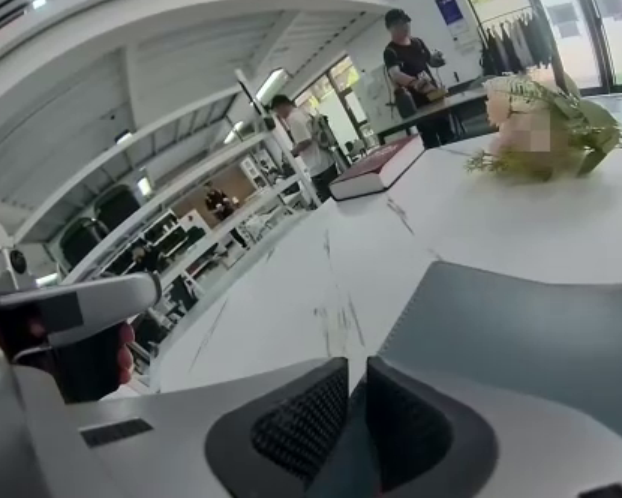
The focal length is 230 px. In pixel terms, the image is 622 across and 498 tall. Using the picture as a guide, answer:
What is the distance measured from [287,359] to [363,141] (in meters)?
5.206

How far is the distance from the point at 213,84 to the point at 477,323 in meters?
4.338

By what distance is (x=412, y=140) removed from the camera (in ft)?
1.509

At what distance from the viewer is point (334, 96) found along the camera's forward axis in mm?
4500

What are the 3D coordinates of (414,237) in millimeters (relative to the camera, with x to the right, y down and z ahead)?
(117, -13, 239)

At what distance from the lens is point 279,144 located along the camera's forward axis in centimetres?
179.3

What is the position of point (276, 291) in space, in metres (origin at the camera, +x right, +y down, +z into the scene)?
(-0.051, 0.062, 0.335)

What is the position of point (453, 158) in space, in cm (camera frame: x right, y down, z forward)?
(26.7, -17.7, 36.2)

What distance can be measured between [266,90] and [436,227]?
15.001 feet

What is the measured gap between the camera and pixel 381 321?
175mm

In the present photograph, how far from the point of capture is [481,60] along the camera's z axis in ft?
7.055

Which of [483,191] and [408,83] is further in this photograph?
[408,83]

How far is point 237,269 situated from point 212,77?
293.4 cm

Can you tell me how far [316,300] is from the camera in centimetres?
25.6

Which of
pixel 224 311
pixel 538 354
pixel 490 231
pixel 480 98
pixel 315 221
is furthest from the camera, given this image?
pixel 480 98

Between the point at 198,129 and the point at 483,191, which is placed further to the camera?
the point at 198,129

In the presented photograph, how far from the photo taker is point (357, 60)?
3.596 m

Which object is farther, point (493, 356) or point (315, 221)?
point (315, 221)

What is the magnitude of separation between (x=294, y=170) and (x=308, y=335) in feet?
6.034

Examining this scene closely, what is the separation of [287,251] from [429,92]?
6.158 feet

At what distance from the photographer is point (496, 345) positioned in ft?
0.328

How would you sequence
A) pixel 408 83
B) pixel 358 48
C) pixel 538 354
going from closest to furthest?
1. pixel 538 354
2. pixel 408 83
3. pixel 358 48

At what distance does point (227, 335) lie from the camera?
317mm
